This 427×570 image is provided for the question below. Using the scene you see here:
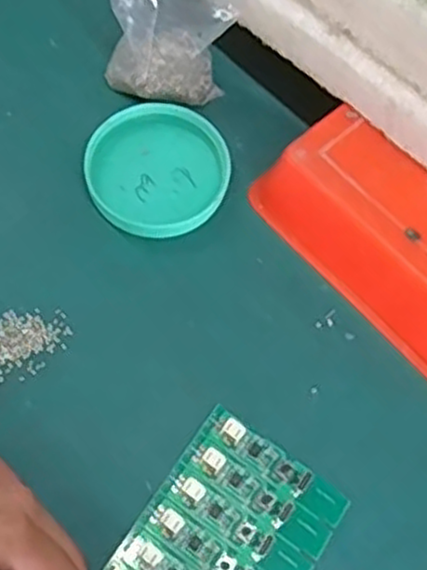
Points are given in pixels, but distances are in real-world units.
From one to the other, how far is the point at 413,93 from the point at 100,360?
169mm

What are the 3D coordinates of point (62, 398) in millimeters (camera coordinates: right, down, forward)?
(-63, 46, 301)

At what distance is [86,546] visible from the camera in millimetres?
280

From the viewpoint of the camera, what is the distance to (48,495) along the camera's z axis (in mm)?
286

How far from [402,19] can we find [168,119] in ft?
0.41

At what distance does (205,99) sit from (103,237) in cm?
9.2

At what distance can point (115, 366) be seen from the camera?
308 mm

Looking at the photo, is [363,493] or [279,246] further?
[279,246]

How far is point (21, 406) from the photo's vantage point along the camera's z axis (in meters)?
0.30

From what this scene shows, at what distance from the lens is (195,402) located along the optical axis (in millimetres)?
306

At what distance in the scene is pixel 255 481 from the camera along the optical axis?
0.29 m

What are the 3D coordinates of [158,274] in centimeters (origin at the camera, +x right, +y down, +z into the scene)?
(-2.5, -0.5, 32.7)

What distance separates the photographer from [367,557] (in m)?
0.29

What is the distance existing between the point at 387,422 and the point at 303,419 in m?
0.04

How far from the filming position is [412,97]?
29.1 cm

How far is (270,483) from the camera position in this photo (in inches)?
11.62

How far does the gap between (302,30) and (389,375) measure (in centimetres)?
15.3

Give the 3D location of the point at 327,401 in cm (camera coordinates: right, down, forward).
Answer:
(4.8, 4.8, 31.2)

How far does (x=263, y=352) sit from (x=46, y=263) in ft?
0.34
